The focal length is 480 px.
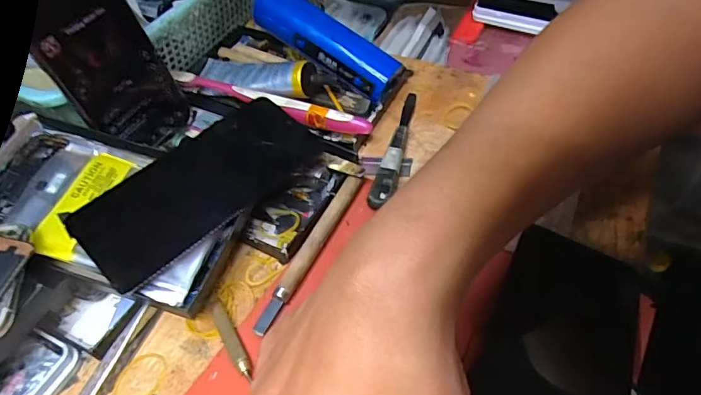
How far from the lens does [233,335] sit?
0.923 feet

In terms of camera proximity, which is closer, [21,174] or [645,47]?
[645,47]

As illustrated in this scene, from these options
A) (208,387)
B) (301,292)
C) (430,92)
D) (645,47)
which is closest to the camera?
(645,47)

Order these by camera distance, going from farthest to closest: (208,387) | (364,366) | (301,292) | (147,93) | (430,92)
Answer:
1. (430,92)
2. (147,93)
3. (301,292)
4. (208,387)
5. (364,366)

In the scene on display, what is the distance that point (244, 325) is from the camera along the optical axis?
29.2 cm

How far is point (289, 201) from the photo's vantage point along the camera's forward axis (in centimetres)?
34.2

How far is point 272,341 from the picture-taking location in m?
0.21

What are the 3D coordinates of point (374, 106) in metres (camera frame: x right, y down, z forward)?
(0.019, -0.074, 0.396)

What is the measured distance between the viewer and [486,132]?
195 mm

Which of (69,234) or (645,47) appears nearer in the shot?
(645,47)

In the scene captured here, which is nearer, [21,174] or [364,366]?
[364,366]

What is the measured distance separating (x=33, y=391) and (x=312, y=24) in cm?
30.9

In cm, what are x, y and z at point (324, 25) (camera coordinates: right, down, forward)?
(-2.1, -13.9, 39.2)

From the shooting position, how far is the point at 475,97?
40.7 cm

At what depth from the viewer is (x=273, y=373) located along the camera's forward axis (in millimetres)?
199

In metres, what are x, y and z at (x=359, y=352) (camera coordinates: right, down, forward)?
(0.003, 0.052, 0.163)

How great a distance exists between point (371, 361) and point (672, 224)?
48.5 cm

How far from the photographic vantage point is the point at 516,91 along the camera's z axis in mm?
206

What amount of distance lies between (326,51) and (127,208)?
195 millimetres

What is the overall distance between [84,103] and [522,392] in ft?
1.37

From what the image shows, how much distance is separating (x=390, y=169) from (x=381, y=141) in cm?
4.6

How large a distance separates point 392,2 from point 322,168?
43.3cm

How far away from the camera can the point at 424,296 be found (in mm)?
163
